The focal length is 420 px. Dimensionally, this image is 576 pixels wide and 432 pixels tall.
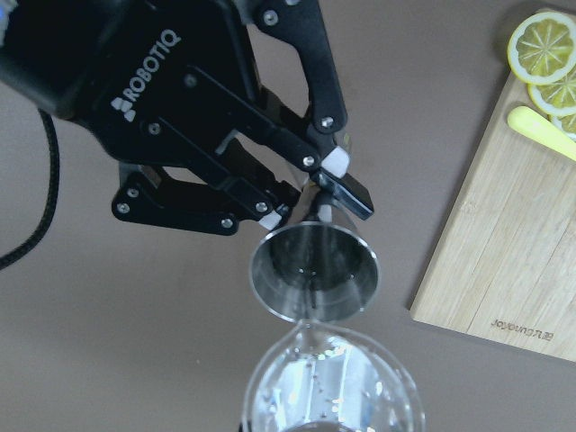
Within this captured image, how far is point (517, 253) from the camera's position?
0.432 m

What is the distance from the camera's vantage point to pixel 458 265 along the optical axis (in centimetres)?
44.3

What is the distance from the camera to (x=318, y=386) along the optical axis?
0.241 meters

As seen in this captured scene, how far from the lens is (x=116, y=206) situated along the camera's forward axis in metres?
0.198

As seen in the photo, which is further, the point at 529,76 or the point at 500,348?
the point at 500,348

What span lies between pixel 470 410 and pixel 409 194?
0.308m

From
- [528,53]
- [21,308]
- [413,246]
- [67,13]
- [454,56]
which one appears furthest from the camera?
[21,308]

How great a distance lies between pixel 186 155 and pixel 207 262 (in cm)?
31.8

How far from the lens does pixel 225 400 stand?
559 mm

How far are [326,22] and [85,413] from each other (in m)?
0.599

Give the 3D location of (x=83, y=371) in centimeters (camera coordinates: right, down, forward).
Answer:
(-27.8, 21.2, 56.1)

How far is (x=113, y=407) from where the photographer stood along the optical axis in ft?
1.904

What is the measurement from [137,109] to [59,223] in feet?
1.237

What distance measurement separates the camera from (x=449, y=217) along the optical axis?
1.429 ft

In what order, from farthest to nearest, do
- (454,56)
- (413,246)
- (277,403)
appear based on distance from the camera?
(413,246)
(454,56)
(277,403)

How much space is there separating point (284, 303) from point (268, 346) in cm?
37.2

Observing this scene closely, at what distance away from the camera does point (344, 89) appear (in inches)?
15.92

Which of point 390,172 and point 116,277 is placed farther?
point 116,277

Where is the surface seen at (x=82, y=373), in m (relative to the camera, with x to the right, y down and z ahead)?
(-0.280, 0.215, 0.563)

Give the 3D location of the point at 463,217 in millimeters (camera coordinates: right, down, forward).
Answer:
(177, 3, 424)

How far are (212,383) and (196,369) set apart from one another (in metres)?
0.030

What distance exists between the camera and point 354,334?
47.1 cm

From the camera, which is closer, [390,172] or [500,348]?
[390,172]
